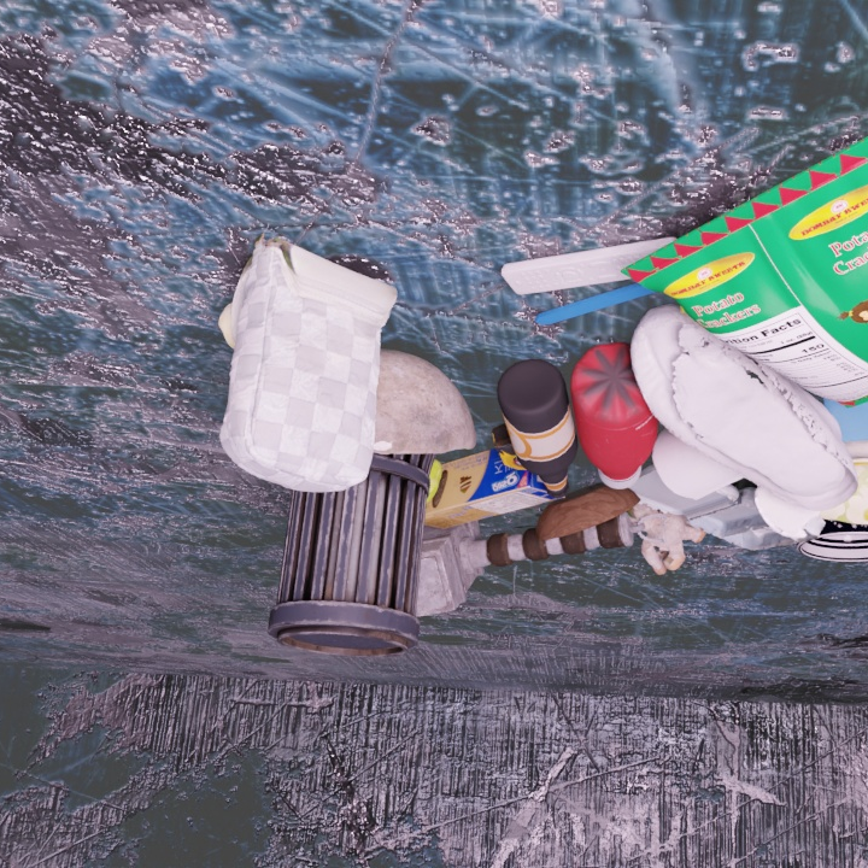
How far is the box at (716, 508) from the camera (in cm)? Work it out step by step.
Edge pixels: (643, 469), (802, 540)
Physical span across the view ~ 18.5 cm
Apparent span = sqrt((802 - 643)**2 + (540 - 469)**2) = 174 px
Focal length ~ 1110 px
Distance from the camera = focal length * physical span / apparent span = 1110 * 18.5 / 174 = 118.0 cm
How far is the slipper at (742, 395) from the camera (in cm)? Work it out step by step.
Edge pixels: (631, 342), (855, 488)
Physical span across the view ~ 21.6 cm
Apparent span = sqrt((855 - 631)**2 + (488 - 342)**2) = 267 px
Distance from the camera = focal length * physical span / apparent span = 1110 * 21.6 / 267 = 89.8 cm
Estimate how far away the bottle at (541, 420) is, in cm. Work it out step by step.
Edge pixels: (526, 359), (556, 497)
Physical span across the view ~ 12.9 cm
Apparent span = sqrt((556 - 526)**2 + (497 - 359)**2) = 141 px
Distance from the camera = focal length * physical span / apparent span = 1110 * 12.9 / 141 = 101.6 cm
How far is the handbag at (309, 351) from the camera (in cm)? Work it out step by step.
Edge pixels: (301, 246), (301, 491)
Physical span across the view ~ 17.7 cm
Apparent span = 491 - 246 = 245 px
Distance from the camera = focal length * physical span / apparent span = 1110 * 17.7 / 245 = 80.2 cm
